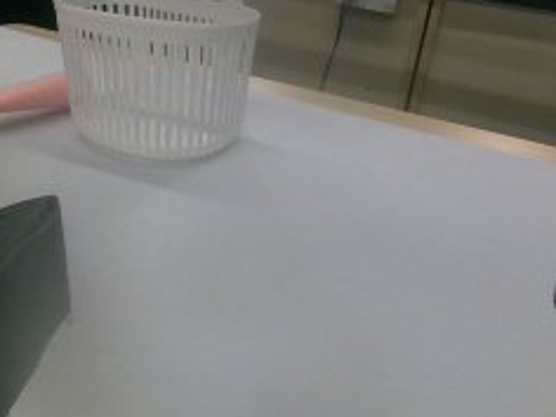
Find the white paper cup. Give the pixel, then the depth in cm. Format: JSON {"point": null, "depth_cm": null}
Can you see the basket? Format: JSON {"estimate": true}
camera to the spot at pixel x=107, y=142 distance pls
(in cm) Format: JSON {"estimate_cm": 33.7}
